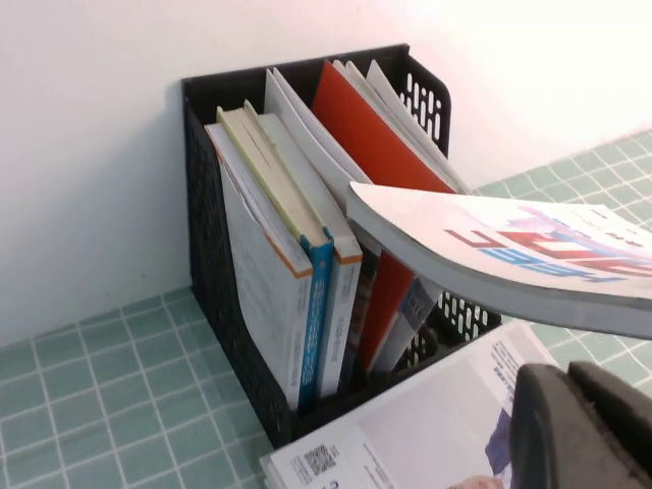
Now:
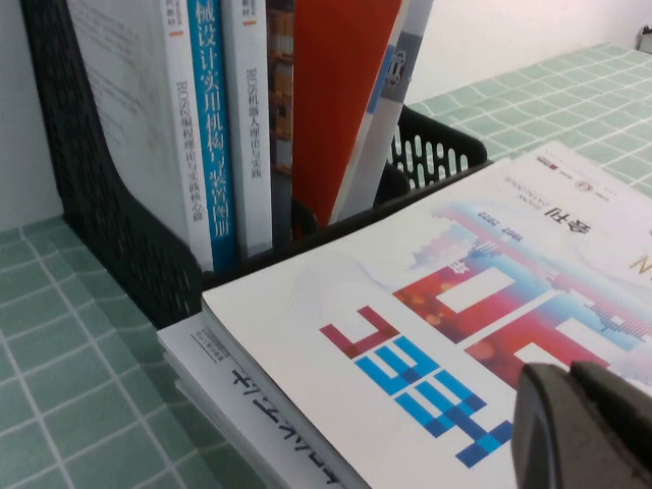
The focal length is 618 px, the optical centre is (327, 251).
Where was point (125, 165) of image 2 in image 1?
[249, 321]
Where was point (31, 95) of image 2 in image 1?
[183, 220]
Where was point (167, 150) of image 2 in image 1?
[281, 349]
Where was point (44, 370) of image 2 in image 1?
[179, 431]
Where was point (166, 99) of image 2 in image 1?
[287, 334]
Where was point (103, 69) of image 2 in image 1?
[246, 274]
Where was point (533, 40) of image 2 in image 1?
[594, 133]
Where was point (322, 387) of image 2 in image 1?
out of view
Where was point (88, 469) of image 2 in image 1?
out of view
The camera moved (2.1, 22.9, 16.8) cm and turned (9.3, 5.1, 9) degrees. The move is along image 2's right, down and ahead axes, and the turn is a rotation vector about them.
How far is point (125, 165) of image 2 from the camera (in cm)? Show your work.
Match in image 1: (249, 321)
Lens distortion: small
Corrected for the turn = (249, 321) rotated by (-9.3, -5.1, -9) degrees = (209, 444)
Shift in y = 444 - 165 = 279 px
Pixels from centre = 444 - 251 = 193 px
Depth = (focal length × move down - pixels from centre × move ahead) / shift = (618 × 22.9 - 193 × 16.8) / 279 = (14152.2 - 3242.4) / 279 = 10909.8 / 279 = 39.1 cm
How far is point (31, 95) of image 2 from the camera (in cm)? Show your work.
Match in image 1: (183, 220)
Lens distortion: small
Corrected for the turn = (183, 220) rotated by (-9.3, -5.1, -9) degrees = (127, 349)
Shift in y = 349 - 95 = 254 px
Pixels from centre = 349 - 251 = 98 px
Depth = (focal length × move down - pixels from centre × move ahead) / shift = (618 × 22.9 - 98 × 16.8) / 254 = (14152.2 - 1646.4) / 254 = 12505.8 / 254 = 49.2 cm
